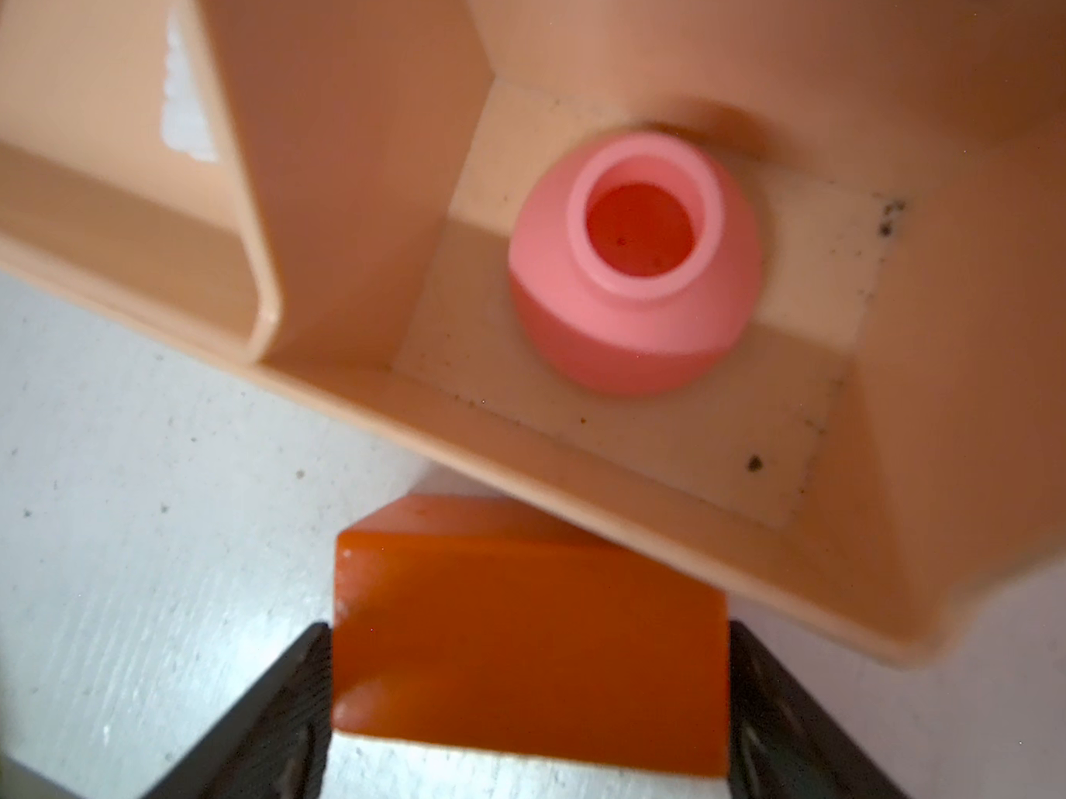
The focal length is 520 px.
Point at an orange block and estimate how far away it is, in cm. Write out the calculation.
Pixel: (529, 664)
Endpoints: (334, 606), (729, 654)
Span in the image = sqrt((729 - 334)^2 + (654 - 606)^2) = 398 px
Actual span: about 5.8 cm
Depth = focal length * actual span / span in the image = 520 * 5.8 / 398 = 7.6 cm
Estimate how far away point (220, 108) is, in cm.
4.8
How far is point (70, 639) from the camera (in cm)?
12.2
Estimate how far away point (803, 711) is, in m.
0.070
